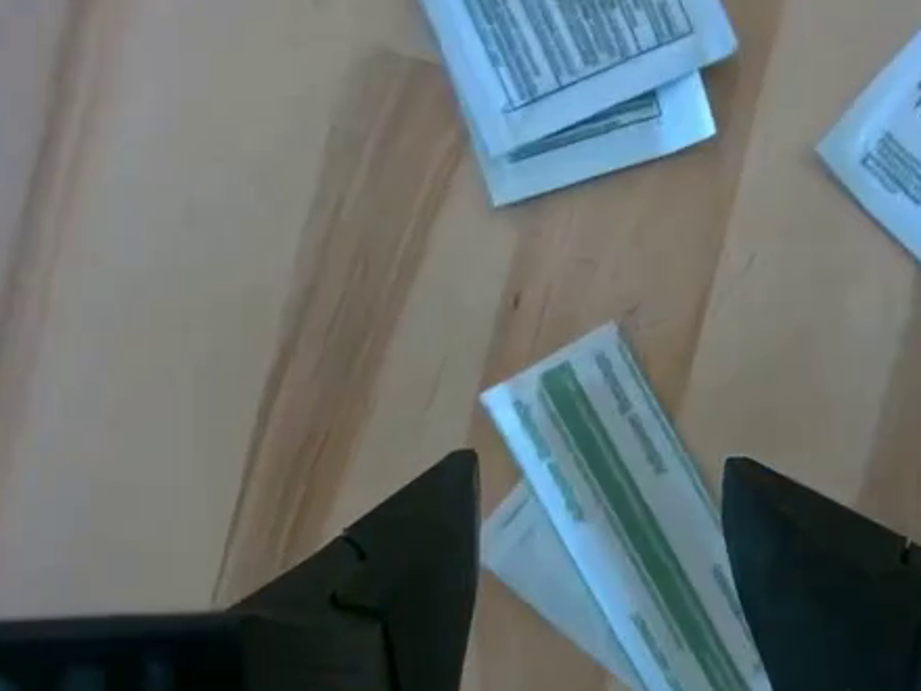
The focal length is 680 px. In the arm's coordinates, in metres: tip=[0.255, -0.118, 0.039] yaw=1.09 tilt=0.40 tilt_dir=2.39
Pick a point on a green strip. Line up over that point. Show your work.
Green strip: at (603, 436)
Going straight down, the gripper lands at: (578, 461)
Offset right in the picture ≈ 0.006 m
Offset up in the picture ≈ 0.005 m
Picture right, in the arm's axes = (cos(yaw), sin(yaw)) = (cos(1.09), sin(1.09)) = (0.462, 0.887)
Picture up, in the arm's axes = (-sin(yaw), cos(yaw)) = (-0.887, 0.462)
Move = offset right × picture right + offset up × picture up = 0.006 × (0.462, 0.887) + 0.005 × (-0.887, 0.462) = (-0.002, 0.008) m
Target = tip + move = (0.255, -0.118) + (-0.002, 0.008) = (0.253, -0.110) m
Length of the move = √((-0.002)² + 0.008²) = 0.008 m
Lined up before the move (within 0.02 m)? 0.008 < 0.02, so yes
